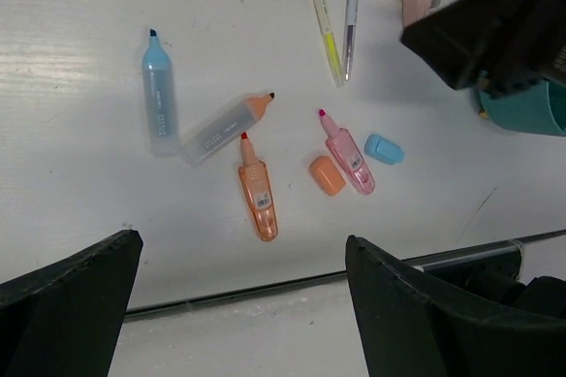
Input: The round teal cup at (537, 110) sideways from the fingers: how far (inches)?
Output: Right 11.9in.
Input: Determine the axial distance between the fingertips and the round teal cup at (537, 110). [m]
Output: 0.247m.
